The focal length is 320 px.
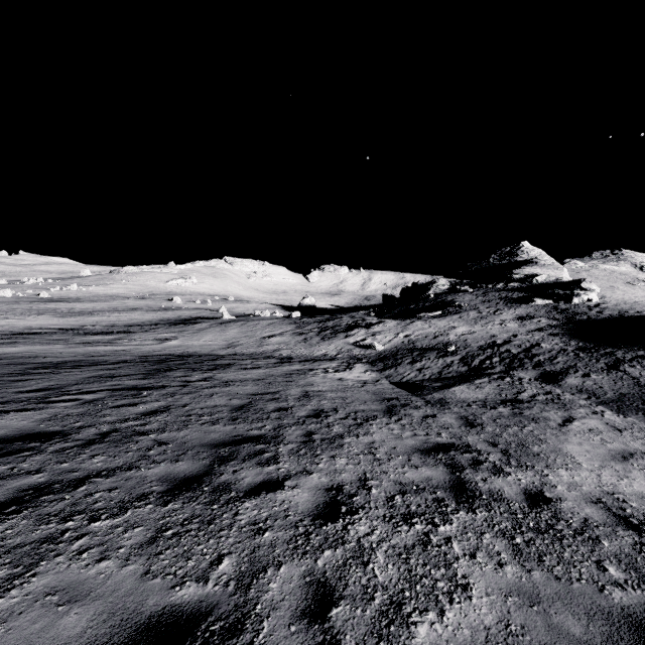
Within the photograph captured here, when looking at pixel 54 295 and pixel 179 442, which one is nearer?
pixel 179 442

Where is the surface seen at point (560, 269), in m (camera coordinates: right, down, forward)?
(36.45, -8.09, 49.31)

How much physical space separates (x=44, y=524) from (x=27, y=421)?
183 inches

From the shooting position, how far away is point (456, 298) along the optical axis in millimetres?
43719

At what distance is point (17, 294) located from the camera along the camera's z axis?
212 ft

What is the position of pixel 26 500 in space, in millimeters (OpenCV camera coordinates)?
(-3819, 2297, 4164)

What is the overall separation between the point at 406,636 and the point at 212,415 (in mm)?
6457

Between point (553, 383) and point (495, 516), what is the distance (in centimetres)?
1173

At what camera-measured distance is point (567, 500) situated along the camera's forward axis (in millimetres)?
4980

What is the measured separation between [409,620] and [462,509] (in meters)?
2.14

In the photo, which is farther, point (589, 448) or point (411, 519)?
point (589, 448)

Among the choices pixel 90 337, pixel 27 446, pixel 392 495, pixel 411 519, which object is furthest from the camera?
pixel 90 337

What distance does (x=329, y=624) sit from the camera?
2627mm

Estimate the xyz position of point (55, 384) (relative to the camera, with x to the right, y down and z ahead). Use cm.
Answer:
(-879, 204, 1063)

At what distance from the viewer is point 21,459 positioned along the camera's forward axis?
17.5 feet

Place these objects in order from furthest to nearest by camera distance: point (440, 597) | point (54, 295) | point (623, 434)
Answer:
1. point (54, 295)
2. point (623, 434)
3. point (440, 597)

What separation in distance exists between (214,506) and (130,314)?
47812 millimetres

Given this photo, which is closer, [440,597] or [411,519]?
[440,597]

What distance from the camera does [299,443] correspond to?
638 centimetres

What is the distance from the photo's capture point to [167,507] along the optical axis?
4105mm

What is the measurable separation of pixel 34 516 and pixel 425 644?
14.6 feet

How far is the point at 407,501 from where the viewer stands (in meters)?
4.56

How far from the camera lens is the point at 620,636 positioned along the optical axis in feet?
8.87
